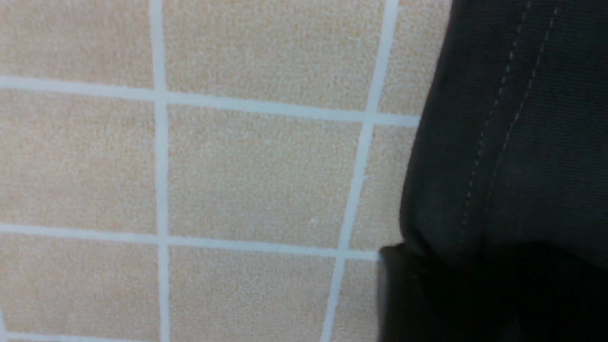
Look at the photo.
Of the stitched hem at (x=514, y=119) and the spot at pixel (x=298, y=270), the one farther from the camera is the spot at pixel (x=298, y=270).
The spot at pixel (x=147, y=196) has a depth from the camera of 0.107 m.
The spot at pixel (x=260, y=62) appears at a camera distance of 0.092 m.
